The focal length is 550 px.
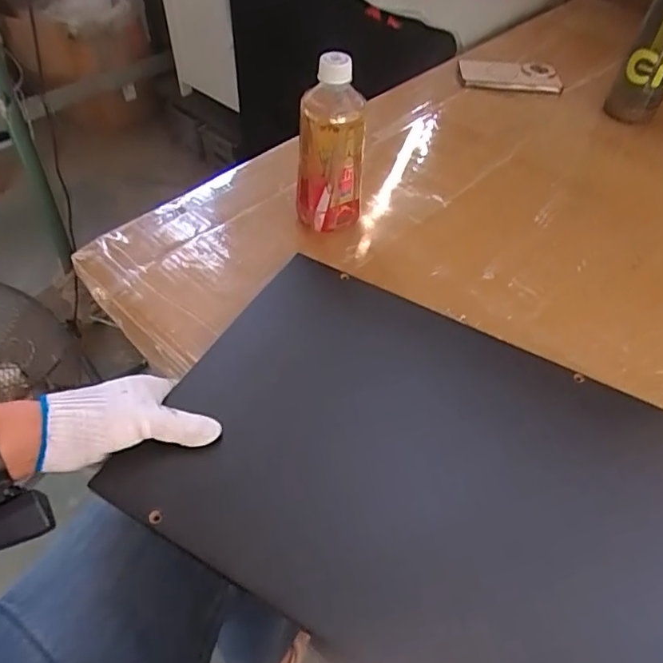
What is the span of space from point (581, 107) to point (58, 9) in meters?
1.63

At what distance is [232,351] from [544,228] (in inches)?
15.40

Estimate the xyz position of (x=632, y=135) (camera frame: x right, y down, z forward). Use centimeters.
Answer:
(47.9, -31.3, 87.3)

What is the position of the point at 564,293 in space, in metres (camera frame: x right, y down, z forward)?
(0.245, -0.040, 0.580)

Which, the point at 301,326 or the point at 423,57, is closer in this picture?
the point at 301,326

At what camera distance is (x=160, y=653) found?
44.3 cm

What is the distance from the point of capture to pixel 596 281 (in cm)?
59.5

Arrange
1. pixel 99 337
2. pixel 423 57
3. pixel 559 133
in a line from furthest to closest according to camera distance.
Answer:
pixel 99 337, pixel 423 57, pixel 559 133

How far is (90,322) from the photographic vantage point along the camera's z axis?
1467mm

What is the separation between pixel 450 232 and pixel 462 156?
0.17m

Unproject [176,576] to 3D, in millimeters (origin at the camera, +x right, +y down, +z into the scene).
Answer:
(-133, 210, 476)

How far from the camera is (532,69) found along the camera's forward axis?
2.934 feet

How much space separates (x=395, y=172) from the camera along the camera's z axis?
689mm

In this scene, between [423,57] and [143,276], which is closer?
[143,276]

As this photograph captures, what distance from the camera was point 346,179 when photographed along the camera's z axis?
1.880ft

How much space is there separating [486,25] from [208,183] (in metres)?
0.89

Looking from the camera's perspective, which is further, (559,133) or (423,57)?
(423,57)

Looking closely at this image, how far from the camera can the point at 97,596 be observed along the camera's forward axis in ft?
1.47

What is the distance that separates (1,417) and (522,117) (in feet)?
2.54

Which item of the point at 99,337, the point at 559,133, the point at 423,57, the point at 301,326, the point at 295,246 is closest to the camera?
the point at 301,326

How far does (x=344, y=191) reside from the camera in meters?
0.59

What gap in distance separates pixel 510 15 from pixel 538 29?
8.15 inches

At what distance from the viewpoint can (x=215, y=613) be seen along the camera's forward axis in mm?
489
